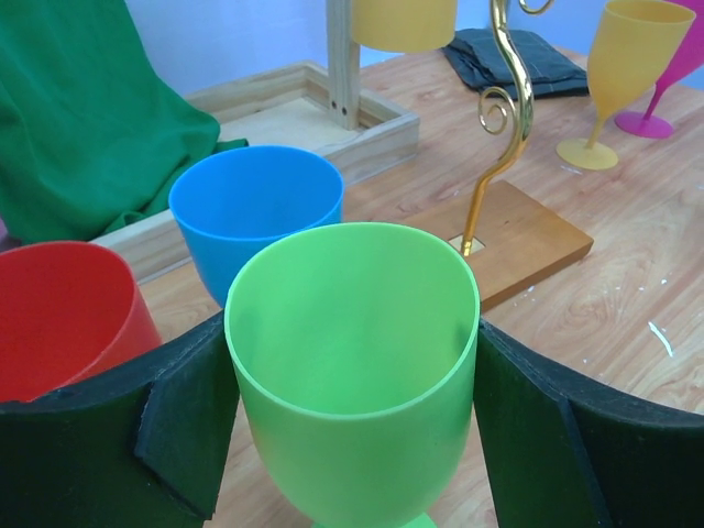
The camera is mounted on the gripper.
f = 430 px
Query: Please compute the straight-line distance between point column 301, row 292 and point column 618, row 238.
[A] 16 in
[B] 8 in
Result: [A] 16 in
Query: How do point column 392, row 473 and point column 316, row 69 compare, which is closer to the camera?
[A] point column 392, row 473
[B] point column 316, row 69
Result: [A] point column 392, row 473
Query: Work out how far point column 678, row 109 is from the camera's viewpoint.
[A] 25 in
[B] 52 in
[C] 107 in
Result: [A] 25 in
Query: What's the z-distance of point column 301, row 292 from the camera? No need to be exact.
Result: 6 in
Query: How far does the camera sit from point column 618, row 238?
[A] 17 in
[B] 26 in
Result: [A] 17 in
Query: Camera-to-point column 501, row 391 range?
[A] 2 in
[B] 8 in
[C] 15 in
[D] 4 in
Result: [D] 4 in
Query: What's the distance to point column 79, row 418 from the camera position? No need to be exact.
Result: 2 in
